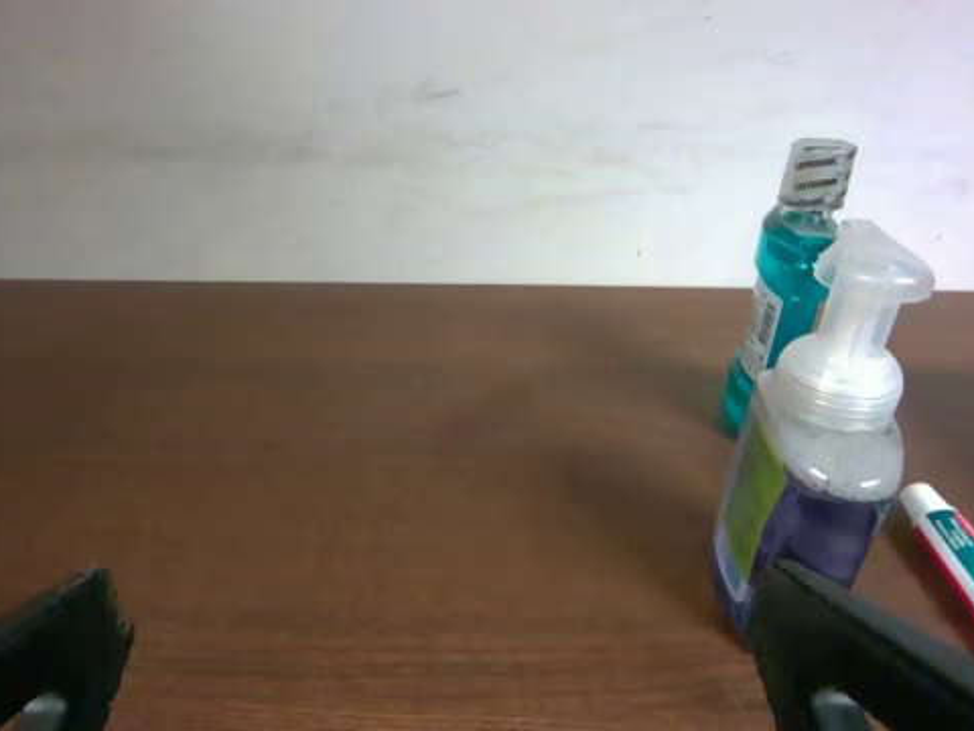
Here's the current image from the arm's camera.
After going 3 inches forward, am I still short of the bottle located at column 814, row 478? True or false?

true

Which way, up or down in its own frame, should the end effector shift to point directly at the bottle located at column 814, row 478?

To aim directly at the bottle located at column 814, row 478, the end effector must shift, in its own frame, down.

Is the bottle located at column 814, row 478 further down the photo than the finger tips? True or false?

False.

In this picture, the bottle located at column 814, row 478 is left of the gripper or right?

To center on the bottle located at column 814, row 478, the arm must translate right.

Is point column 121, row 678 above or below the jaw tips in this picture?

In the picture, point column 121, row 678 is below the jaw tips.

